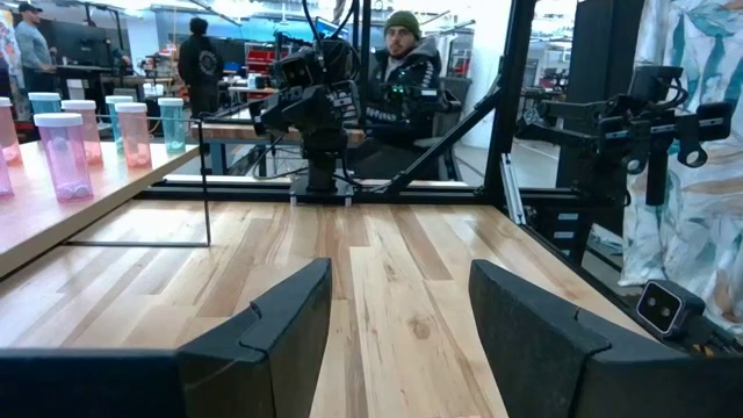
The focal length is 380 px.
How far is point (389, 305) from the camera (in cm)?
43.3
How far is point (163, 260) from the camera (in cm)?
50.3
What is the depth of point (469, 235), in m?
0.646
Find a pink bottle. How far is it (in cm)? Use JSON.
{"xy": [60, 125], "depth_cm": 26.2}
